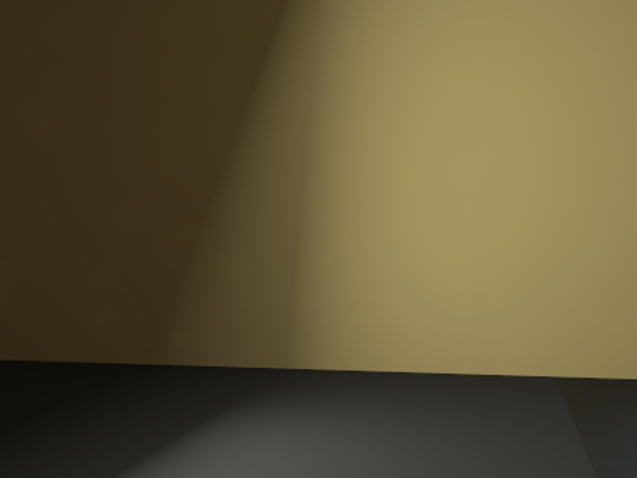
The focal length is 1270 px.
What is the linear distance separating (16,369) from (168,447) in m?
1.34

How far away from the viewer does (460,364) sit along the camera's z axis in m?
5.36

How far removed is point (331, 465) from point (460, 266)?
1.51m

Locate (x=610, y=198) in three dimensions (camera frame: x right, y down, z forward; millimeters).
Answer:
(1213, -173, 5217)

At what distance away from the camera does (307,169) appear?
17.4 ft

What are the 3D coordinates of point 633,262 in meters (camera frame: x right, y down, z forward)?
(1.32, 0.10, 5.24)

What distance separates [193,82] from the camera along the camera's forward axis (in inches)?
209

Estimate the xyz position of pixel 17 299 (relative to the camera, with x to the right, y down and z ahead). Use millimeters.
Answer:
(-1256, 261, 5489)

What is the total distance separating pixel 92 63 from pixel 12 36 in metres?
0.34

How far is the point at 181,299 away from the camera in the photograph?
5.43m

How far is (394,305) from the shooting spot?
535 cm

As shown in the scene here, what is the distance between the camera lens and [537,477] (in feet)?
12.9

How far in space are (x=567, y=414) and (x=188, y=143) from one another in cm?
191

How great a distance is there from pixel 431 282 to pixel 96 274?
1.40 m

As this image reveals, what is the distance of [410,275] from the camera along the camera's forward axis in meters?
5.33

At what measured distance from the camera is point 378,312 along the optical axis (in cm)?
536

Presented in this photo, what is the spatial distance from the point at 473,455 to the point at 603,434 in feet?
1.87

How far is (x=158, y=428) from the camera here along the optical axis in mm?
4472
